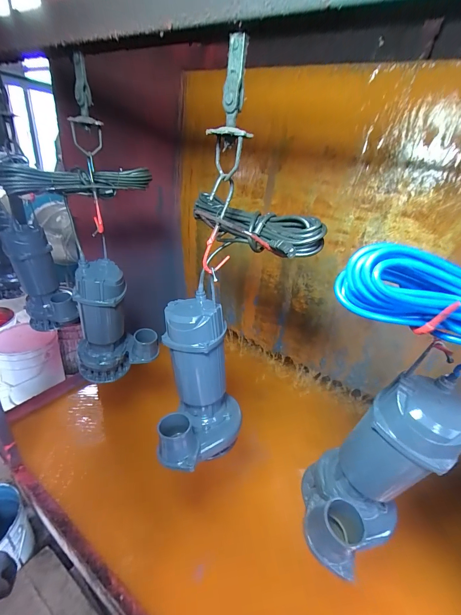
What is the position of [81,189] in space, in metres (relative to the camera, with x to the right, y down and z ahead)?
(-0.377, -0.297, 0.733)

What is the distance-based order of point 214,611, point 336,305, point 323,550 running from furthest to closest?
1. point 336,305
2. point 214,611
3. point 323,550

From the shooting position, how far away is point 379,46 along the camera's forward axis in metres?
1.018

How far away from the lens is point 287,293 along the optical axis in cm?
136.3

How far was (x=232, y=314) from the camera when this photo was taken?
1.635 m

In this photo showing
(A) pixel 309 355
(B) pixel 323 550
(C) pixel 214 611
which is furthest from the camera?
(A) pixel 309 355

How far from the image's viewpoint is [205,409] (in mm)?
724

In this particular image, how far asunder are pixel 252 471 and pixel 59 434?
0.841 m

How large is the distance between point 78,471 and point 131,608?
498 mm

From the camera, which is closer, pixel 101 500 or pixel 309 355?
pixel 101 500

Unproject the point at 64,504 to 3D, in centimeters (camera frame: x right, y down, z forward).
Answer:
(-59.5, 70.4, 103.7)

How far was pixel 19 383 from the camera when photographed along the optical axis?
4.714 ft

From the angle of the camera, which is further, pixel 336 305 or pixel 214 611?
pixel 336 305

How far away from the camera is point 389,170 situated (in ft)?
3.279

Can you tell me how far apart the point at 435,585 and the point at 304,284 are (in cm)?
106.3

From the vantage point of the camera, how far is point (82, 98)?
2.075 feet

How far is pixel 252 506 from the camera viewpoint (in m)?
1.082

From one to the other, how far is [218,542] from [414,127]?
59.98 inches

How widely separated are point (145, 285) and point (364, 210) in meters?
1.277

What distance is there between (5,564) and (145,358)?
0.520 meters

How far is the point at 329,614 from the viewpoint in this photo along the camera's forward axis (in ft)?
2.864

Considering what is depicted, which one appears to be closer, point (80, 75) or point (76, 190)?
point (80, 75)

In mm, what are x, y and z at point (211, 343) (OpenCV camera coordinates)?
(-41, 77, 616)
